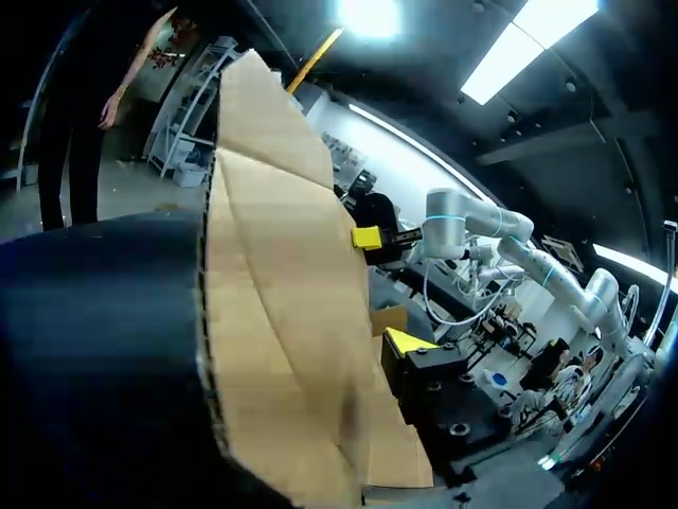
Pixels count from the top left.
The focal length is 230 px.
Work out how far the spot at pixel (455, 300) is from the camera's viewpoint. (in meters)
Answer:
The camera is 1.32 m from the spot at pixel (455, 300).
Work out how far the spot at pixel (377, 70) is from the camera's viewpoint. (in meters)
Answer:
The camera is 3.11 m from the spot at pixel (377, 70).
Work out how far the spot at pixel (530, 287) is from the camera's viewpoint. (in meters)
Answer:
The camera is 4.37 m from the spot at pixel (530, 287).
Work out how far the spot at pixel (488, 181) is from the camera's viewpoint. (in meters)
Answer:
The camera is 4.07 m from the spot at pixel (488, 181).
Work out how far the spot at pixel (473, 178) is from the camera's viewpoint. (in meters)
Answer:
The camera is 4.12 m from the spot at pixel (473, 178).
Work out how far the spot at pixel (430, 178) is from the camera's viewpoint. (in meters)
Answer:
The camera is 4.55 m from the spot at pixel (430, 178).
